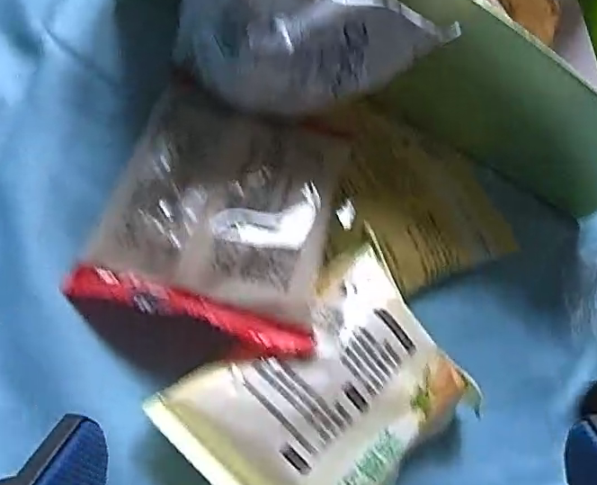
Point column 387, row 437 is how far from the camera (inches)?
About 6.0 in
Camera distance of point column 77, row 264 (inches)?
About 5.9 in
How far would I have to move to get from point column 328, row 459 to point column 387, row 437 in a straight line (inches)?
About 0.8 in
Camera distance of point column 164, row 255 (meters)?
About 0.156 m
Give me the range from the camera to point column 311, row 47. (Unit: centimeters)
About 16.6 cm
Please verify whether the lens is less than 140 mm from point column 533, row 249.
No
